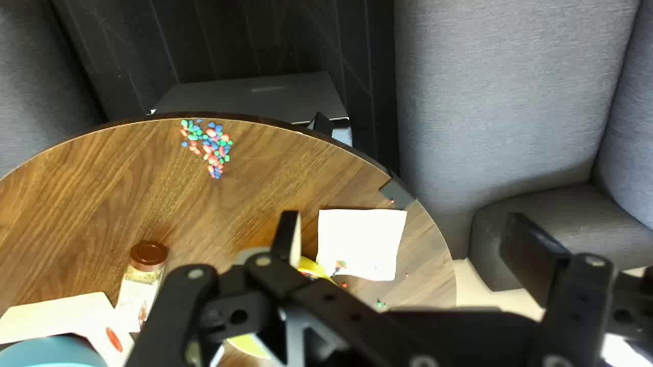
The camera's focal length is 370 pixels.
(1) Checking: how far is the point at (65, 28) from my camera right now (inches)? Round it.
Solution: 52 inches.
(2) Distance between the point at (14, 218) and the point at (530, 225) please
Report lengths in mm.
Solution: 566 millimetres.
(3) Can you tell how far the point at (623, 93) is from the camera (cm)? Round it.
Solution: 111 centimetres.
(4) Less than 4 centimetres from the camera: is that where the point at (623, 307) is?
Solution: No.
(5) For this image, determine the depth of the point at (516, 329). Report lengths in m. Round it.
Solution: 0.09 metres.
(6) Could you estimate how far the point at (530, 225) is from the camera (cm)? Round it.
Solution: 14 centimetres.
